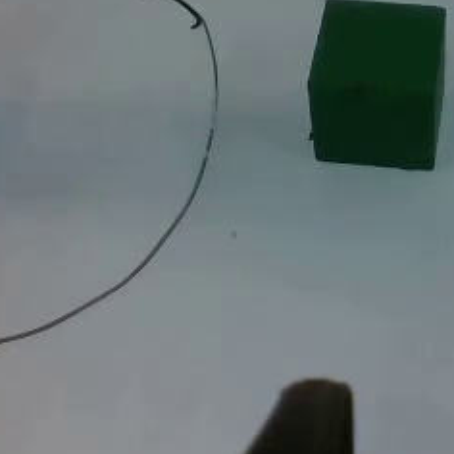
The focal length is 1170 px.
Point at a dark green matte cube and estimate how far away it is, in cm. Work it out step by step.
Position in the image: (378, 62)
Opposite edges: (368, 165), (383, 2)
Span in the image = √((383 − 368)² + (165 − 2)²) = 164 px
Physical span ≈ 6.7 cm
Distance from the camera = focal length × physical span ÷ span in the image = 1170 × 6.7 ÷ 164 = 47.8 cm
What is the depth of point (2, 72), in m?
0.532
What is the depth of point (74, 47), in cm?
54.1
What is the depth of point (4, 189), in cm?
48.7
